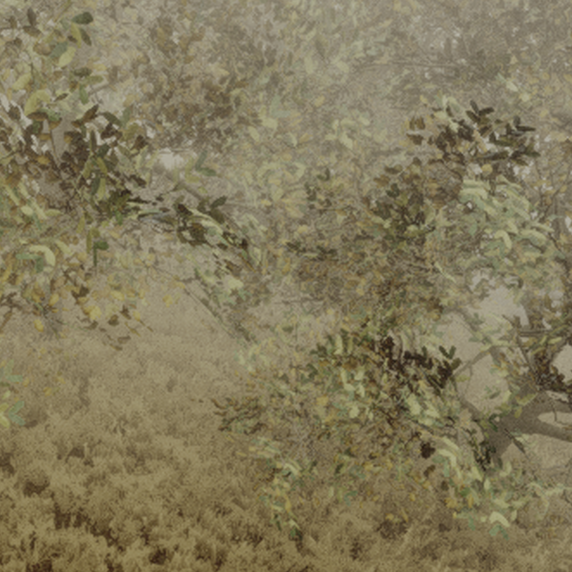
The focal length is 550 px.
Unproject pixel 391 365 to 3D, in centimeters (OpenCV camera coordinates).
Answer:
(88, 74, 515)

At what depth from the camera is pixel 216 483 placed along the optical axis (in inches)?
275

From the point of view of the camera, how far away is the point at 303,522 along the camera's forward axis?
7.52 meters

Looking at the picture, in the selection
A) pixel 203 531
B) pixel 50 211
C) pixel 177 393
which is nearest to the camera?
pixel 50 211

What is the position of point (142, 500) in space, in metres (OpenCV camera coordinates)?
(-1.87, 2.80, 6.71)

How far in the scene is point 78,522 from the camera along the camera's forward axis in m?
6.39

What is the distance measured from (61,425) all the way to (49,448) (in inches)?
17.5

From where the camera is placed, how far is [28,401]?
7.80m

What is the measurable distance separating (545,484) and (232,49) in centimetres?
624

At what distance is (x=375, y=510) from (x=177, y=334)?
5.39 metres

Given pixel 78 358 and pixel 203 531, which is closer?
pixel 203 531

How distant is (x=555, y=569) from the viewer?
7.73 meters

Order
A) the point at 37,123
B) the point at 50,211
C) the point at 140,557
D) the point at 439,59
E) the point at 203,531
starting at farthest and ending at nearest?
the point at 439,59
the point at 203,531
the point at 140,557
the point at 50,211
the point at 37,123

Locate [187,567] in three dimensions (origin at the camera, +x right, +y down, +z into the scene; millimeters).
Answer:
(-1138, 3250, 5936)

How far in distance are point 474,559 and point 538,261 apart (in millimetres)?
4338

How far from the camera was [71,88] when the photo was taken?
3058 millimetres

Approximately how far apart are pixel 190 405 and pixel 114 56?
7180 mm

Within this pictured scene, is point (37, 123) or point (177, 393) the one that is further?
point (177, 393)

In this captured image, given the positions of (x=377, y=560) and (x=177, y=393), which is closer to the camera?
(x=377, y=560)

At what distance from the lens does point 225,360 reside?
11091 mm

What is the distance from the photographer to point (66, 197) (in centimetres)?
442

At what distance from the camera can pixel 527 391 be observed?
7875mm

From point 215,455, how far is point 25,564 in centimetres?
315
